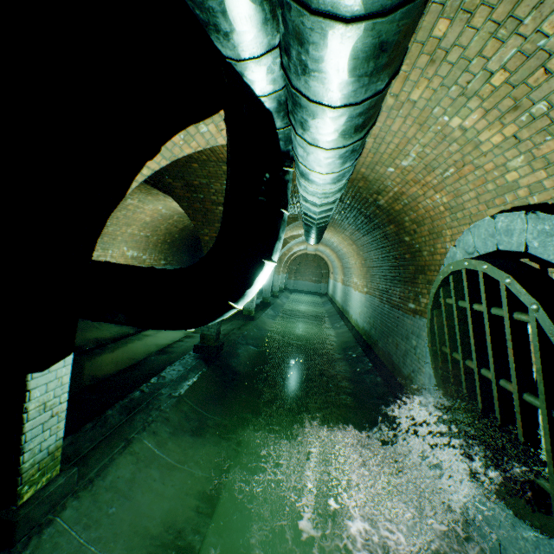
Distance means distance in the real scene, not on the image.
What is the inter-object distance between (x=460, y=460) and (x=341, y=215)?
6557 millimetres

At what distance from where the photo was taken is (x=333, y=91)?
1304 millimetres

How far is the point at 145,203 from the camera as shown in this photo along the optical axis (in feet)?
32.2

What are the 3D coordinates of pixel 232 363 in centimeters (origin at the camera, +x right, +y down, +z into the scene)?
(-118, 231, 735)

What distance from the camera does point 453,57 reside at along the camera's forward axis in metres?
2.10

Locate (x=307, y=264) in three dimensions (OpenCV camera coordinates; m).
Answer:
(3.55, -1.45, 31.97)

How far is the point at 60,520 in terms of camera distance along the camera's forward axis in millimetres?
2543

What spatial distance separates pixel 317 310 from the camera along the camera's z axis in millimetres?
20500

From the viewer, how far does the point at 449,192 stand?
11.8 feet

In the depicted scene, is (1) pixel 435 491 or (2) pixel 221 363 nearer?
(1) pixel 435 491

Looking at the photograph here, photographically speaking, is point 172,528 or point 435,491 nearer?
point 172,528

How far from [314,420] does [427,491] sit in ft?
7.65

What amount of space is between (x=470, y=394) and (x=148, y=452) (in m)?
4.17

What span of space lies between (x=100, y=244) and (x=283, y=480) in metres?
9.18

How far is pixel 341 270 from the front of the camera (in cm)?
1897

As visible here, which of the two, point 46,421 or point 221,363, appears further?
point 221,363

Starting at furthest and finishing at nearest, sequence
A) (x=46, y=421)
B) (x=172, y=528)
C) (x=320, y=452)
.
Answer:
1. (x=320, y=452)
2. (x=172, y=528)
3. (x=46, y=421)

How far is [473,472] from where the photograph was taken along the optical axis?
3.25 metres

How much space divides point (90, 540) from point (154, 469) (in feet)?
3.19

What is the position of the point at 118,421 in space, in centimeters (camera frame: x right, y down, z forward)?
(-233, 212, 407)

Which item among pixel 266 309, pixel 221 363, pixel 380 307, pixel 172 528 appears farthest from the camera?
pixel 266 309

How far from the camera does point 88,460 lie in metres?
3.27

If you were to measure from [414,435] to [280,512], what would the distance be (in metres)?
2.64
